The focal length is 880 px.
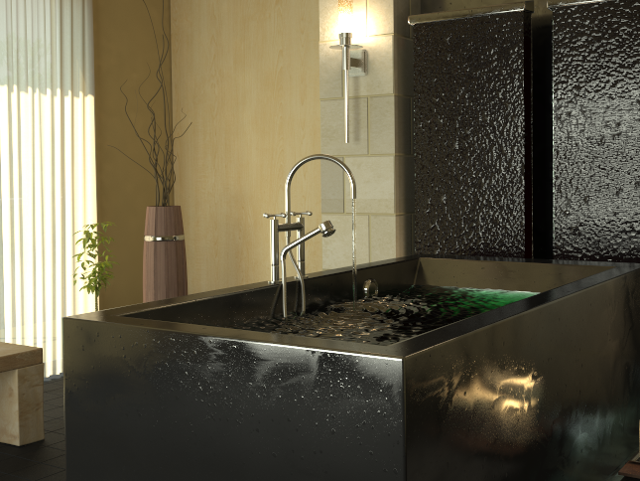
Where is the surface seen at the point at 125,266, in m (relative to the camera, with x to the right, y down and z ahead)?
(-1.22, 0.16, 5.51)

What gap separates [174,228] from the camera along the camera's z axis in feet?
15.5

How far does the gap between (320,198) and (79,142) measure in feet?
4.72

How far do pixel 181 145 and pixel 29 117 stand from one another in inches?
46.1

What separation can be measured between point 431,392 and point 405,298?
156 cm

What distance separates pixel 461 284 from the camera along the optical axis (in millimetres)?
3842

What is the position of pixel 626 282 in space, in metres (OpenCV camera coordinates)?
(1.15, 0.16, 3.30)

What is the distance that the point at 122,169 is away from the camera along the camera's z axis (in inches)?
215

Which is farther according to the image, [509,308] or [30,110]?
[30,110]

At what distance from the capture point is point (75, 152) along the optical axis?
16.7 ft

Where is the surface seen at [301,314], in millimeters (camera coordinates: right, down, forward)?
(-68, 266, 3179)

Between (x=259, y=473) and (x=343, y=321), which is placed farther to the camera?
(x=343, y=321)

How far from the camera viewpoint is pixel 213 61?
5.57m

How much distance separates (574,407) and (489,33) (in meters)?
2.08

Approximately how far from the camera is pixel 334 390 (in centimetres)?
195

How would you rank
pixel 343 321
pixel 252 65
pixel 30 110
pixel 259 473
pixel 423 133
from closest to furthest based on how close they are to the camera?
pixel 259 473
pixel 343 321
pixel 423 133
pixel 30 110
pixel 252 65

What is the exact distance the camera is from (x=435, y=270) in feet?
12.9

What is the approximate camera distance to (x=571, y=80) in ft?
13.2

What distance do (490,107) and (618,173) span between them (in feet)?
2.26

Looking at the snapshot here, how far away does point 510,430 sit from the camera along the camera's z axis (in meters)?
2.36

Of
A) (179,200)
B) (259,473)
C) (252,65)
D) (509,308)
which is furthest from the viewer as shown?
(179,200)

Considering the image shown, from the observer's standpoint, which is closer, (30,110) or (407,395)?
(407,395)

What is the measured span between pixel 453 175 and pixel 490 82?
0.49 meters
